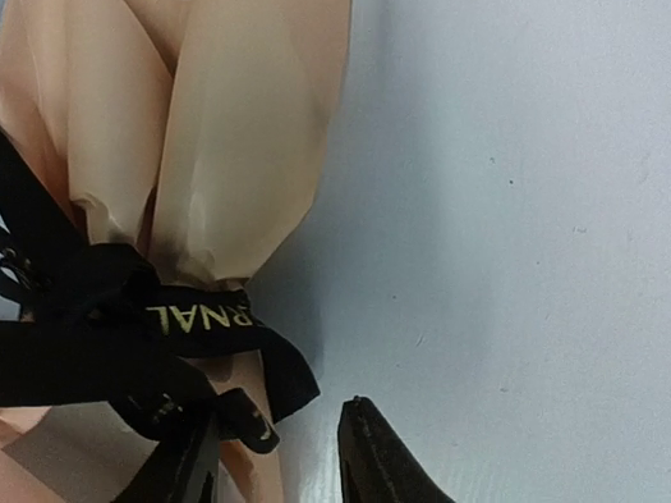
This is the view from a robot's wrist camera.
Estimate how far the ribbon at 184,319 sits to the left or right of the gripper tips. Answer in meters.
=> Left by 0.029 meters
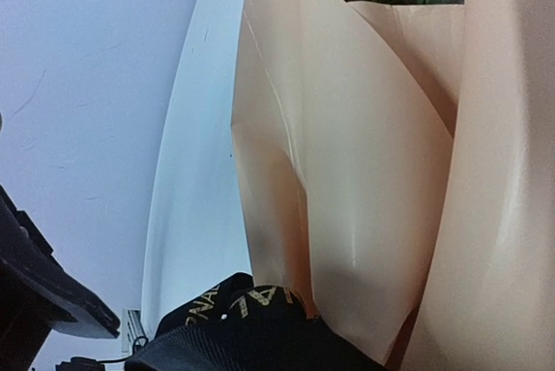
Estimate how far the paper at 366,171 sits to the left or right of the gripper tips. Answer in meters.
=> Right by 0.014 meters
